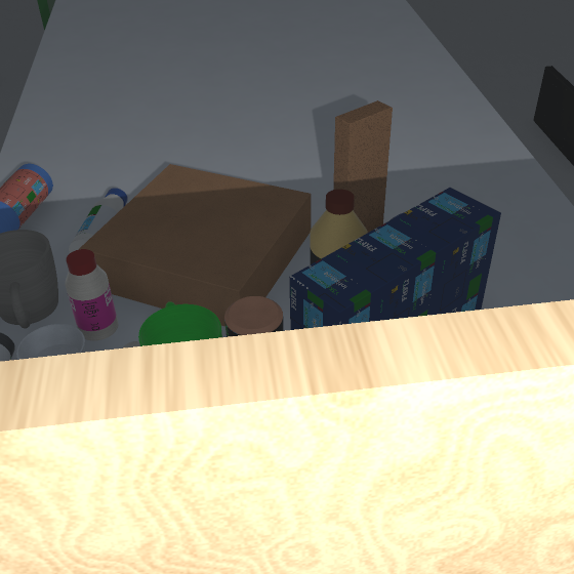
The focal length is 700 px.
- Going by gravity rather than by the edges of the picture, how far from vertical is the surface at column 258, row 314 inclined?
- 90°
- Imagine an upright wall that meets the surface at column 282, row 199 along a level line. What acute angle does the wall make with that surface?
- 90°
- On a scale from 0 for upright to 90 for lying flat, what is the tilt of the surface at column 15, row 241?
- 1°
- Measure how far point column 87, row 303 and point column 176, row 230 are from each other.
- 6 inches
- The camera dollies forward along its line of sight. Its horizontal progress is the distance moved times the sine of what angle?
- 50°
